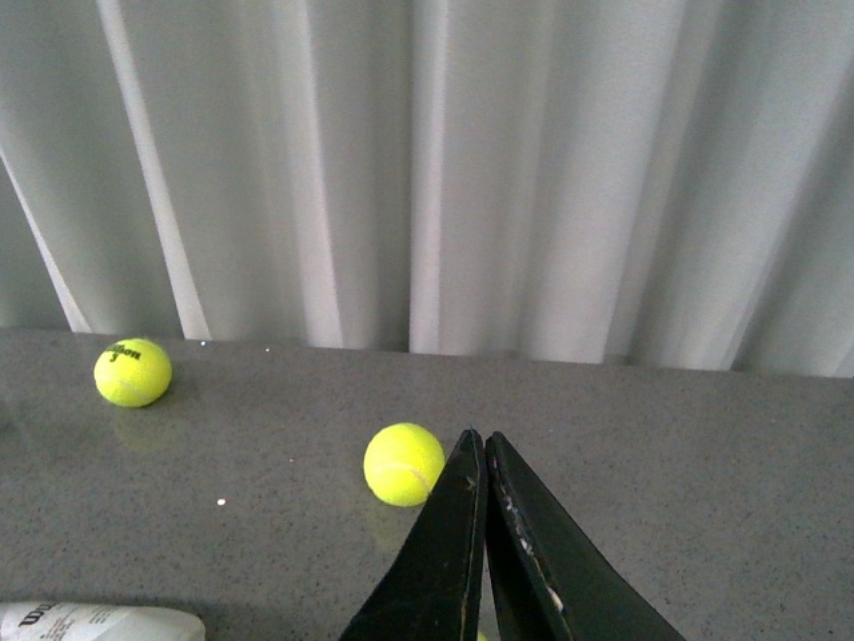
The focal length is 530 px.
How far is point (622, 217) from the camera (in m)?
0.54
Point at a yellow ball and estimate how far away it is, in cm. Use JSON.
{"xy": [404, 457], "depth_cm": 42.1}
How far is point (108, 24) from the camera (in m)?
0.45
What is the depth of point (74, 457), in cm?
49.0
